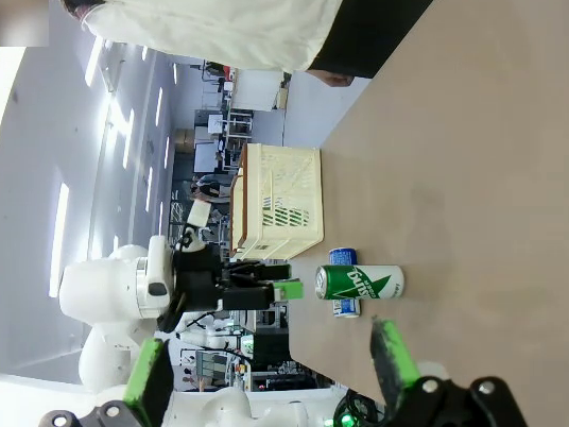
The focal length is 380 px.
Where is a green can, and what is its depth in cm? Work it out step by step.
Position in the image: (337, 282)
Edge pixels: (359, 266), (359, 299)
Size in the image = 299 - 266 = 33 px
Physical size ≈ 5.1 cm
Depth = focal length · physical size / size in the image = 380 · 5.1 / 33 = 58.7 cm
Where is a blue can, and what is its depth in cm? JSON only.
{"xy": [346, 308], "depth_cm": 74.2}
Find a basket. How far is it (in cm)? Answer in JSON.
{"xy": [276, 195], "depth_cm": 94.9}
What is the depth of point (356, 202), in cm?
77.6
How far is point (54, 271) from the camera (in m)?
2.820
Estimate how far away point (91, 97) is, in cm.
336.6
